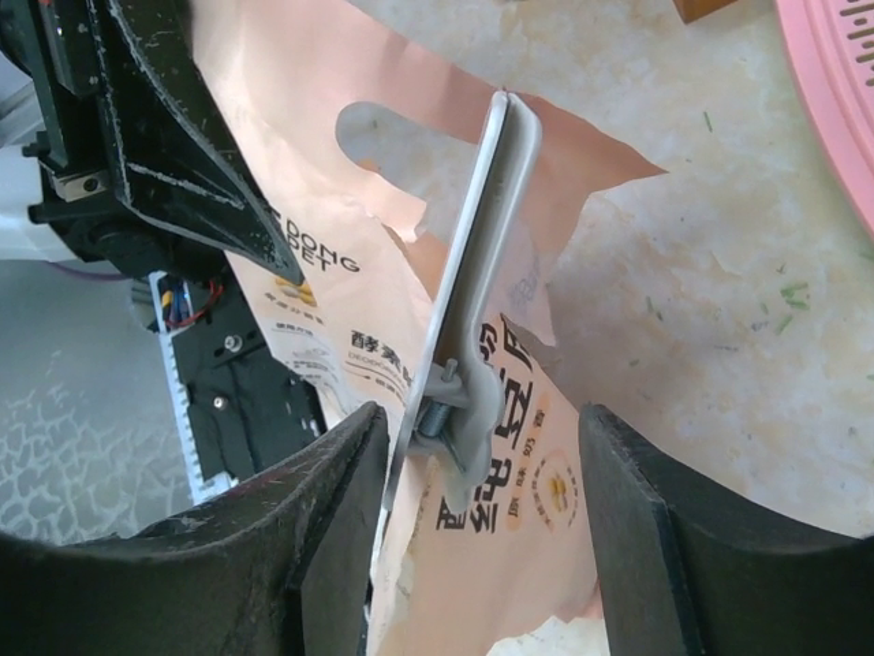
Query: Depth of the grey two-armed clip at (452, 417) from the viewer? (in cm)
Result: about 15.4 centimetres
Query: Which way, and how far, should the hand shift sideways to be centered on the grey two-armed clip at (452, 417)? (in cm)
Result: left by 0.9 centimetres
